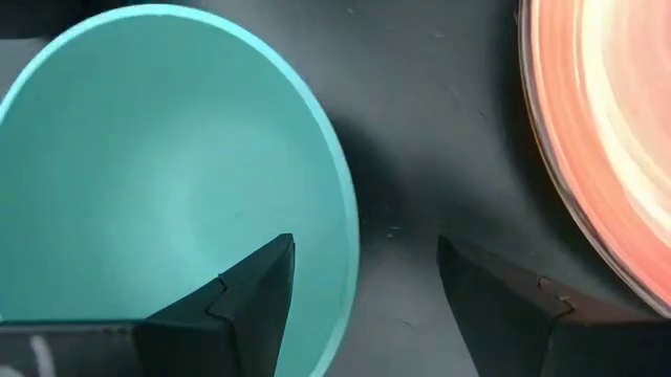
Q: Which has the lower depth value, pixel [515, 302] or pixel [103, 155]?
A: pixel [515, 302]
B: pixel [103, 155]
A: A
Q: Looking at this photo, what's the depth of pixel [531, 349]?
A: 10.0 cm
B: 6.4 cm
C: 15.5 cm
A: B
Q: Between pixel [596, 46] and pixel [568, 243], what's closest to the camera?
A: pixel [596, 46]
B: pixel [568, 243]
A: A
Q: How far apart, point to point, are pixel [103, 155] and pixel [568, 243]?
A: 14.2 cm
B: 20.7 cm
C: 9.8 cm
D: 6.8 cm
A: B
